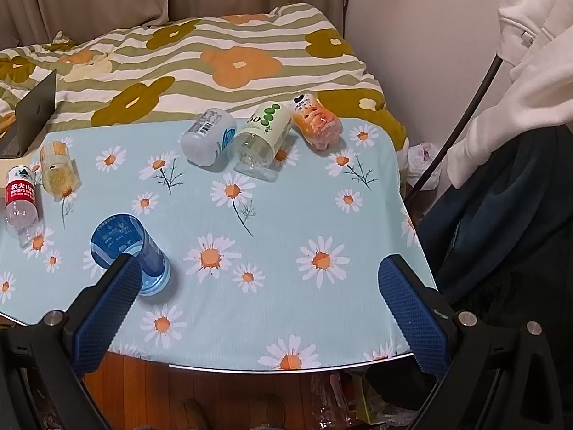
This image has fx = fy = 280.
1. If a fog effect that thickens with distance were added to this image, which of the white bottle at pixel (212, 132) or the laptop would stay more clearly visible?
the white bottle
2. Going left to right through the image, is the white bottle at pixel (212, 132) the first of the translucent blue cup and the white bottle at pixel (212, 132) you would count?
no
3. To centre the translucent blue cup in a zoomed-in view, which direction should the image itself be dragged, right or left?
right
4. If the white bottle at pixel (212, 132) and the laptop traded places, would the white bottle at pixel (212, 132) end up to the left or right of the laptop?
left
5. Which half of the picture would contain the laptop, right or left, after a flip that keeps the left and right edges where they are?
left
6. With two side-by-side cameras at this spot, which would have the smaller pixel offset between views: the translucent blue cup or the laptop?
the laptop
